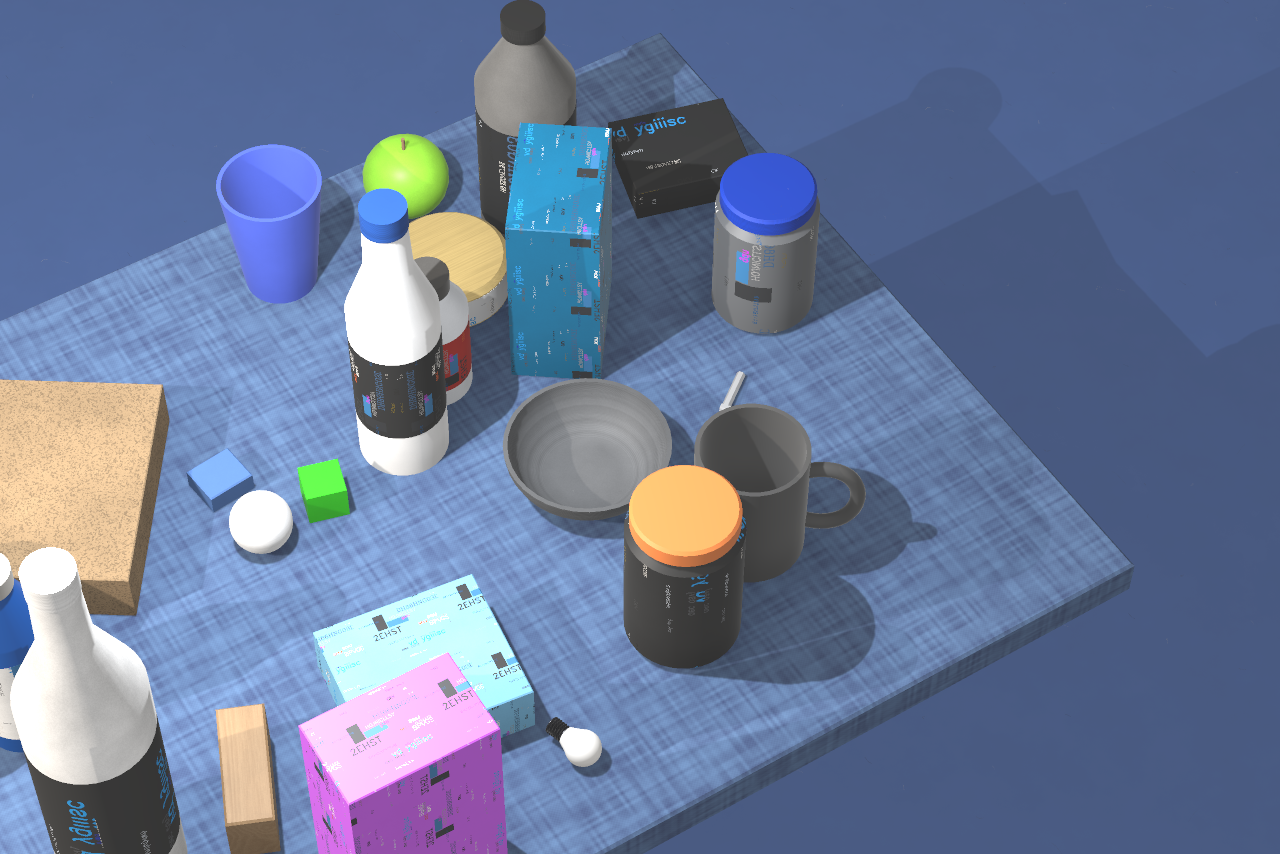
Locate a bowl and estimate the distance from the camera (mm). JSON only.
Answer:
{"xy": [585, 447], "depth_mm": 1951}

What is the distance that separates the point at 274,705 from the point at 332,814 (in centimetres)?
20.0

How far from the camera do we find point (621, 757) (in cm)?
180.7

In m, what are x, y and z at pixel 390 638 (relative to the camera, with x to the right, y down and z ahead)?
(-0.155, 0.131, 1.814)

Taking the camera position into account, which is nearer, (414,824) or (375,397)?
(414,824)

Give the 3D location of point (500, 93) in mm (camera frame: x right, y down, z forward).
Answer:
(-93, -222, 1952)

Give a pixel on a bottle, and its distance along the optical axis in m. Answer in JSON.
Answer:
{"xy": [89, 725], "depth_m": 1.585}

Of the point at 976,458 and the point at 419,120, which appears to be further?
the point at 419,120

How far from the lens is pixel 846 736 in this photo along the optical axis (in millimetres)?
1841

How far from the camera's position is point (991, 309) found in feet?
9.32

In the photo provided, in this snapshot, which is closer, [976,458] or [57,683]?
[57,683]

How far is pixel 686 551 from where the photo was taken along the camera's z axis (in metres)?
1.75

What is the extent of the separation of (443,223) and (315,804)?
1.664 feet

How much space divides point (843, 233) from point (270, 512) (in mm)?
1144

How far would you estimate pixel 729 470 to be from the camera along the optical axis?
6.259ft

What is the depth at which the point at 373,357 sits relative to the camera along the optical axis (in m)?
1.85

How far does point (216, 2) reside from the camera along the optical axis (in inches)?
121.92

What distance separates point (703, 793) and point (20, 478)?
0.49 meters

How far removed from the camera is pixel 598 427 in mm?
1957
